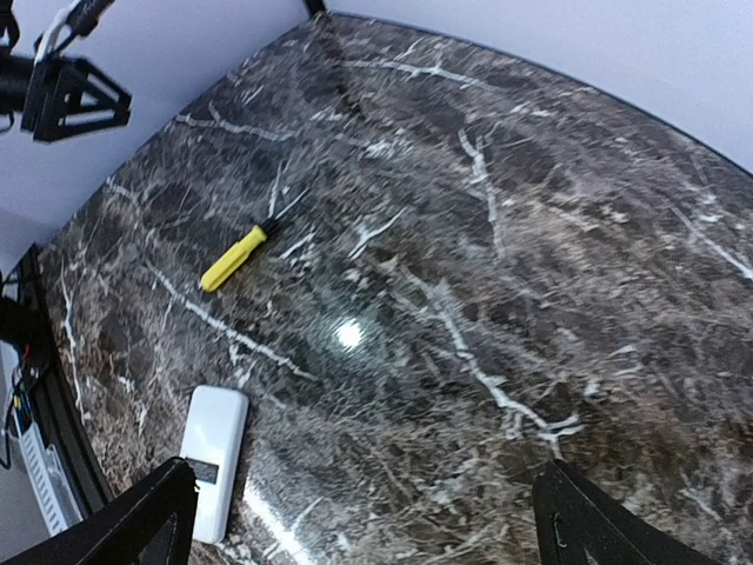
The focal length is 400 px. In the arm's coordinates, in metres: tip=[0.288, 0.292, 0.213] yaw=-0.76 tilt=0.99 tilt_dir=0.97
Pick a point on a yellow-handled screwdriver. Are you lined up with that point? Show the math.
Yellow-handled screwdriver: at (237, 256)
Spot straight below the gripper: (432, 491)
Gap right in the picture: about -0.176 m
Gap up in the picture: about 0.217 m
Picture right, in the arm's axes = (cos(yaw), sin(yaw)) = (cos(-0.76), sin(-0.76)) = (0.725, -0.689)
Picture up, in the arm's axes = (-sin(yaw), cos(yaw)) = (0.689, 0.725)
Move = gap right * picture right + gap up * picture up = -0.176 * (0.725, -0.689) + 0.217 * (0.689, 0.725) = (0.022, 0.279) m
New position = tip + move = (0.288, 0.292) + (0.022, 0.279) = (0.310, 0.571) m
Distance to move = sqrt(0.022^2 + 0.279^2) = 0.280 m
Lined up (within 0.02 m)? 0.280 >= 0.02, so no
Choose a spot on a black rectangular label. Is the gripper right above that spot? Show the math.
Black rectangular label: at (205, 471)
Spot straight below the gripper: (432, 491)
Gap right in the picture: about -0.180 m
Gap up in the picture: about 0.010 m
Picture right, in the arm's axes = (cos(yaw), sin(yaw)) = (cos(-0.76), sin(-0.76)) = (0.725, -0.689)
Picture up, in the arm's axes = (-sin(yaw), cos(yaw)) = (0.689, 0.725)
Move = gap right * picture right + gap up * picture up = -0.180 * (0.725, -0.689) + 0.010 * (0.689, 0.725) = (-0.124, 0.131) m
New position = tip + move = (0.288, 0.292) + (-0.124, 0.131) = (0.164, 0.423) m
Distance to move = sqrt((-0.124)^2 + 0.131^2) = 0.180 m
Lined up (within 0.02 m)? 0.180 >= 0.02, so no
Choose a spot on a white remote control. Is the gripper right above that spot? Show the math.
White remote control: at (213, 436)
Spot straight below the gripper: (432, 491)
Gap right in the picture: about -0.174 m
Gap up in the picture: about 0.040 m
Picture right, in the arm's axes = (cos(yaw), sin(yaw)) = (cos(-0.76), sin(-0.76)) = (0.725, -0.689)
Picture up, in the arm's axes = (-sin(yaw), cos(yaw)) = (0.689, 0.725)
Move = gap right * picture right + gap up * picture up = -0.174 * (0.725, -0.689) + 0.040 * (0.689, 0.725) = (-0.099, 0.149) m
New position = tip + move = (0.288, 0.292) + (-0.099, 0.149) = (0.189, 0.441) m
Distance to move = sqrt((-0.099)^2 + 0.149^2) = 0.179 m
Lined up (within 0.02 m)? 0.179 >= 0.02, so no
